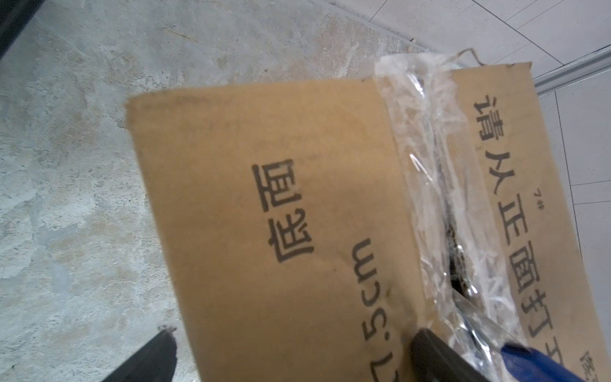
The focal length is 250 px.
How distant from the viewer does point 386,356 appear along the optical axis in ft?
0.256

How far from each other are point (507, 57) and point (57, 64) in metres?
0.701

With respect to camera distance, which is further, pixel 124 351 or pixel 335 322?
pixel 124 351

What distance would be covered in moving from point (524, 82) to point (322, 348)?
171mm

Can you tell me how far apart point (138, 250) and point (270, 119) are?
0.192m

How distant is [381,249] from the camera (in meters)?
0.082

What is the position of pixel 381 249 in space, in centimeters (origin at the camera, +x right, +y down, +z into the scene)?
(2.5, 1.8, 8.2)

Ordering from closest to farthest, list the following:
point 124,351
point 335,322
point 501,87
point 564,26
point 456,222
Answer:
point 335,322, point 456,222, point 501,87, point 124,351, point 564,26

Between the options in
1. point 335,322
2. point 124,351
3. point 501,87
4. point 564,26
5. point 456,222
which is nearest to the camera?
point 335,322

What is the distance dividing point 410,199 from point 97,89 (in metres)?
0.254

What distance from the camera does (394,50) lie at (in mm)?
400

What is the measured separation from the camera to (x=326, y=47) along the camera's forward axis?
33.2 cm

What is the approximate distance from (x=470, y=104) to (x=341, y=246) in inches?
3.77

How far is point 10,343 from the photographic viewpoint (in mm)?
151

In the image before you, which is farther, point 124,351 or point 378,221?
point 124,351

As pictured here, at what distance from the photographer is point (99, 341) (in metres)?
0.174

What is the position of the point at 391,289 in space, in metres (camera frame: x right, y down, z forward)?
(0.029, 0.031, 0.082)

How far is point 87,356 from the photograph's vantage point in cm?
16.9

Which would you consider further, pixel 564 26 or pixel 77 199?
pixel 564 26

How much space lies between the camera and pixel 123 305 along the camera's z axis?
0.185 metres

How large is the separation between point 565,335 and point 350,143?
158 millimetres

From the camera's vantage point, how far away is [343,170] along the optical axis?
7.9 cm

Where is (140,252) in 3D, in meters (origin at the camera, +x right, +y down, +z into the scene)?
(-0.139, 0.048, 0.196)
